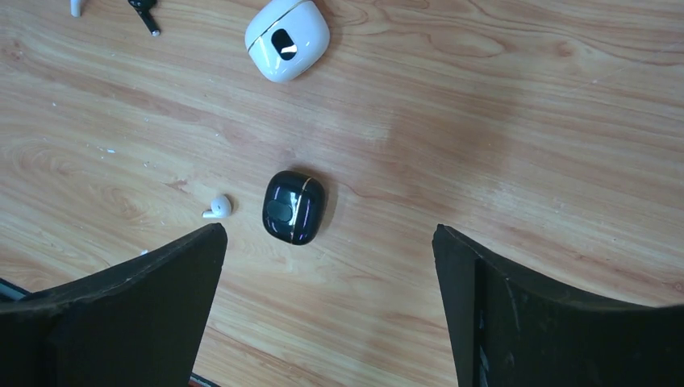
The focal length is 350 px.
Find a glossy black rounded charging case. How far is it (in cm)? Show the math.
Pixel: (295, 193)
Opposite edges: (282, 239), (304, 174)
Apparent size = √((304 − 282)² + (239 − 174)²) = 69 px
True size ≈ 5.1 cm
Depth = focal length × true size / apparent size = 350 × 5.1 / 69 = 25.9 cm
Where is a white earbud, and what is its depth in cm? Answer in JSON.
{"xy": [222, 207], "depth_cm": 27.8}
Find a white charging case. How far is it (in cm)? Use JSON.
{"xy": [288, 32], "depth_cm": 21.1}
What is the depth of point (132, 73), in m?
0.281
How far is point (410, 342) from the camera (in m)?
0.275
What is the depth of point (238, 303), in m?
0.316
